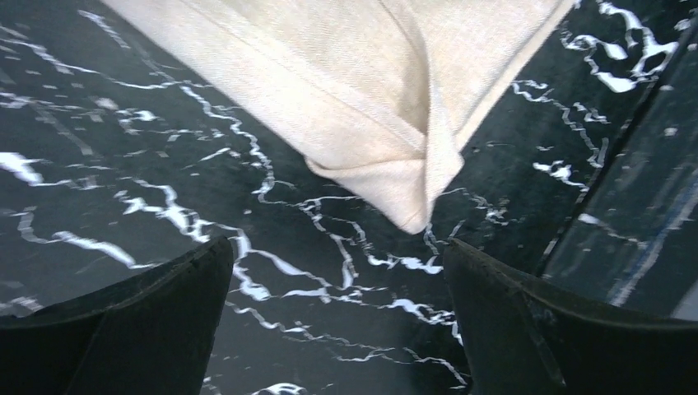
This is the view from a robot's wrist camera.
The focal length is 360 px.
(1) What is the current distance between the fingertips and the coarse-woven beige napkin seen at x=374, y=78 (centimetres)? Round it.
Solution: ~10 centimetres
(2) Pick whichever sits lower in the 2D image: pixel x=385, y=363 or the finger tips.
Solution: pixel x=385, y=363
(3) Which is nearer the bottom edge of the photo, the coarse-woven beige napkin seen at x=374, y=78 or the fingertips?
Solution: the fingertips
